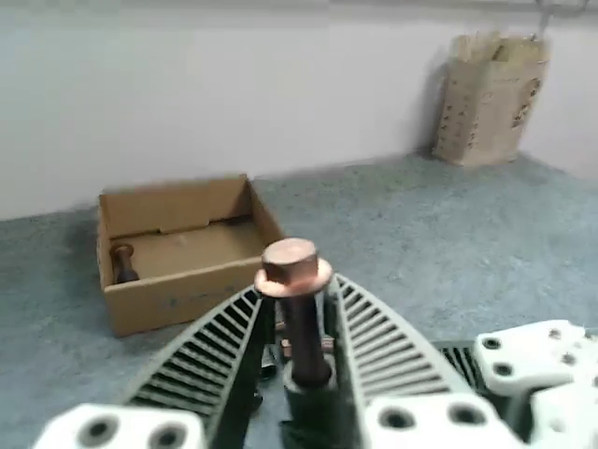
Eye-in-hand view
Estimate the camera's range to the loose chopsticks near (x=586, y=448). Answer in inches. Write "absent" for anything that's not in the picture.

absent

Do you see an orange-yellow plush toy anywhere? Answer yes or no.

No

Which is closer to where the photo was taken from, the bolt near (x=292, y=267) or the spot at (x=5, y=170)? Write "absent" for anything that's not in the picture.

The bolt near (x=292, y=267)

